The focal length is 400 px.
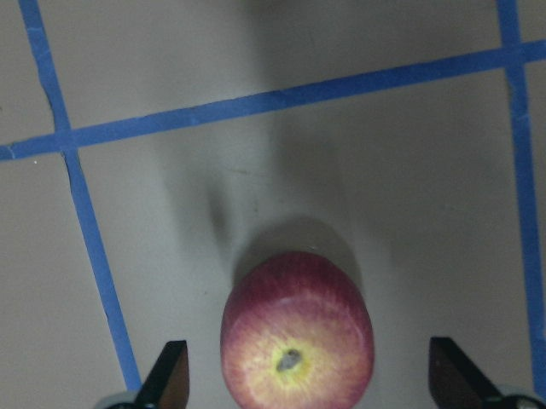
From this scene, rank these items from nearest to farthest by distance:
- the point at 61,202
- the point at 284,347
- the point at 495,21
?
the point at 284,347
the point at 495,21
the point at 61,202

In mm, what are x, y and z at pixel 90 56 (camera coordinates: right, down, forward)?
(-94, -77, 202)

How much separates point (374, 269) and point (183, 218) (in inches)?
4.30

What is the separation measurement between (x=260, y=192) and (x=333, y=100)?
0.062 metres

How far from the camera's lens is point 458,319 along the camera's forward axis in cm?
22.5

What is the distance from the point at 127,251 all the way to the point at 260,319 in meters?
0.097

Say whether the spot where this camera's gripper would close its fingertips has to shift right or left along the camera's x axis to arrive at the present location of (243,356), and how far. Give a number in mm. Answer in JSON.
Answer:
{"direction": "left", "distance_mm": 26}

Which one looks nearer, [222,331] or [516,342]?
[222,331]

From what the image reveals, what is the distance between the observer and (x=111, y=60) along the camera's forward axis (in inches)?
7.96

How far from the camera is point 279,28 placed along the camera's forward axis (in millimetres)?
198

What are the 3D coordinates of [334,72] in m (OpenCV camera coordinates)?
(0.030, -0.068, 0.201)

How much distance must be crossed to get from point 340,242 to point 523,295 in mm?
108

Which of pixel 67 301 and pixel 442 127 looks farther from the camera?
pixel 67 301

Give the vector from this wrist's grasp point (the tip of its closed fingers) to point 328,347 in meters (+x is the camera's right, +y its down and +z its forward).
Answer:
(0.010, 0.002, 0.006)

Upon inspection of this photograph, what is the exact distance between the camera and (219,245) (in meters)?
0.220

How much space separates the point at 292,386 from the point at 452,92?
0.162 metres

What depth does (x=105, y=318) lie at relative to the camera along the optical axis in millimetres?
229

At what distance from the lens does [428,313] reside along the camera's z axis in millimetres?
225

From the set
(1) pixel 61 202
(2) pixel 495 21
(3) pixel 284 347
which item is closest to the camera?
(3) pixel 284 347

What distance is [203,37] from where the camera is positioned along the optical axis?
199mm

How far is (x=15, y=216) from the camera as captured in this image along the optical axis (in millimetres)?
218

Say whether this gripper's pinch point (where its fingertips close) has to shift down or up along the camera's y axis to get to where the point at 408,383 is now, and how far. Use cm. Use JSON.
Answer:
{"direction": "down", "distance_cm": 4.7}

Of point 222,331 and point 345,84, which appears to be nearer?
point 222,331

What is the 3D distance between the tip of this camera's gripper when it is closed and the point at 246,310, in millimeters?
29

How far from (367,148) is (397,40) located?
55 millimetres

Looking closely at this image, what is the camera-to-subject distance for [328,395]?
0.169 meters

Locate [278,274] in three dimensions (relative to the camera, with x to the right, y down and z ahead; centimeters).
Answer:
(0.1, 3.1, 17.9)
